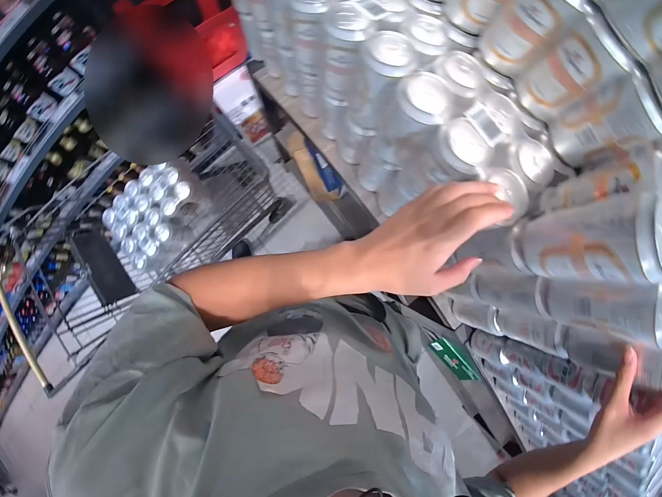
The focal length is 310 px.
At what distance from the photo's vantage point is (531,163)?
0.287m

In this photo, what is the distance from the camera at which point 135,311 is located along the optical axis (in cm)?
25.1

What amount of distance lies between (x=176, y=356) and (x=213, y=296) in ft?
0.336

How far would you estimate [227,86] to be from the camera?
3.512 feet

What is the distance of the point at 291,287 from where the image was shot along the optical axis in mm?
305

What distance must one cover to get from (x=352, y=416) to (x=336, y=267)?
140 millimetres

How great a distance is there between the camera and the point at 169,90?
95.7cm

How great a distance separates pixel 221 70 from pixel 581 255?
1361 millimetres

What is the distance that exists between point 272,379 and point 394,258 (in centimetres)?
14.9

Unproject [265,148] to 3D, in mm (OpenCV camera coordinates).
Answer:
(-306, -476, 1381)

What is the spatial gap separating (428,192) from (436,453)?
10.04 inches

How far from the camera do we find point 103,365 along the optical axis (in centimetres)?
17.9

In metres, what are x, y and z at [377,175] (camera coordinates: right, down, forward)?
(0.081, -0.127, 0.525)

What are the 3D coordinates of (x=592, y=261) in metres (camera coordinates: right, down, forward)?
(0.204, 0.005, 0.175)

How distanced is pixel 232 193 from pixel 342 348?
2.917 feet

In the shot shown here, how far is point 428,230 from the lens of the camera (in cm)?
26.7

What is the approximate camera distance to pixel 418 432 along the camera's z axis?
24.6cm

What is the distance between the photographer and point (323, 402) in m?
0.216
